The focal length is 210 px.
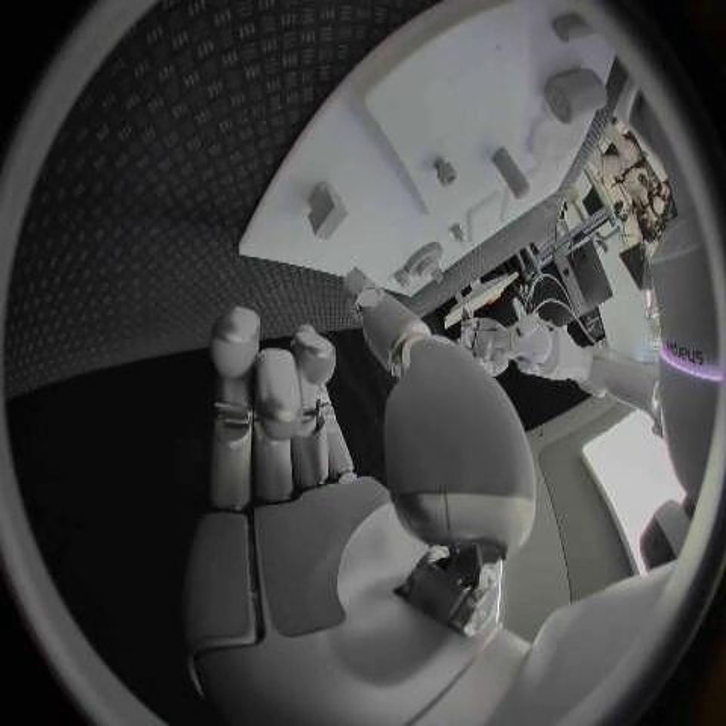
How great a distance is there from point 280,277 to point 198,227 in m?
0.09

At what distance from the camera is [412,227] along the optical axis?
20.3 centimetres

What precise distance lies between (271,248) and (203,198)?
2.48 inches

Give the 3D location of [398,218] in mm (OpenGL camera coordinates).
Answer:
(40, 113, -179)

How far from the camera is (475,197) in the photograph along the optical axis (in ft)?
0.62

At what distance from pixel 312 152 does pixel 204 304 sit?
0.442ft

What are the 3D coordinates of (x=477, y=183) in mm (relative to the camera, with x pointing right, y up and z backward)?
(118, 141, -151)

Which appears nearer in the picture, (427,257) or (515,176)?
(515,176)

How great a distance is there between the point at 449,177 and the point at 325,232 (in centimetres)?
9.4

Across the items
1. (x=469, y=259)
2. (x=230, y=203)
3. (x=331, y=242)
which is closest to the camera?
(x=230, y=203)

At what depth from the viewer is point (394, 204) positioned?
6.26 inches

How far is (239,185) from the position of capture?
0.09 metres

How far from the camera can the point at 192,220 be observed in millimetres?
86

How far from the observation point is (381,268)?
0.26 metres

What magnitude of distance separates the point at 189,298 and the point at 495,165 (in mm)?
277

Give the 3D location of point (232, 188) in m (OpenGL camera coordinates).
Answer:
(-0.072, 0.079, -0.087)

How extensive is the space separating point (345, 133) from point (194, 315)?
16.9 centimetres

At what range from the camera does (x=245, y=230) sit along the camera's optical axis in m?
0.12

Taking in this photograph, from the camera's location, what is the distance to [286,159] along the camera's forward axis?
3.49 inches

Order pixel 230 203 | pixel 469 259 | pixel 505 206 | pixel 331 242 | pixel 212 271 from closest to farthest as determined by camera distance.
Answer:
pixel 230 203 → pixel 212 271 → pixel 331 242 → pixel 505 206 → pixel 469 259

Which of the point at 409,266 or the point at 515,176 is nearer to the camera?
the point at 515,176

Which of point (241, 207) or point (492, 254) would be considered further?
point (492, 254)

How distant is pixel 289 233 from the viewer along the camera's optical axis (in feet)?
0.45
